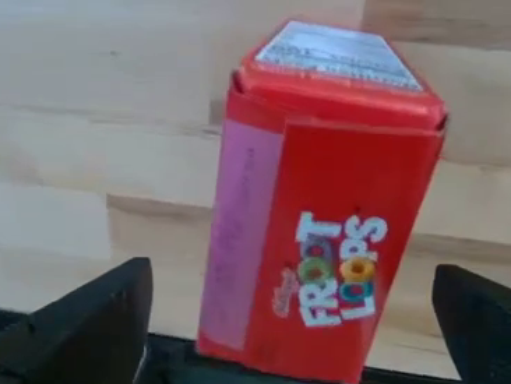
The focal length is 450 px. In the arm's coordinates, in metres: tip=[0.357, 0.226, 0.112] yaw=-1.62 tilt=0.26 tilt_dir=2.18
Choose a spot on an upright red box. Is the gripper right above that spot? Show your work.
Upright red box: at (321, 221)
Spot straight below the gripper: (296, 282)
Offset right in the image ≈ 0.005 m
Offset up in the image ≈ 0.022 m
Image right, in the arm's axes = (cos(yaw), sin(yaw)) = (cos(-1.62), sin(-1.62)) = (-0.049, -0.999)
Image up, in the arm's axes = (-sin(yaw), cos(yaw)) = (0.999, -0.049)
Move = offset right * image right + offset up * image up = 0.005 * (-0.049, -0.999) + 0.022 * (0.999, -0.049) = (0.022, -0.006) m
Goal = tip + move = (0.357, 0.226) + (0.022, -0.006) = (0.379, 0.220) m
Distance to move = sqrt(0.022^2 + (-0.006)^2) = 0.023 m
Lined up (within 0.02 m)? 0.023 >= 0.02, so no
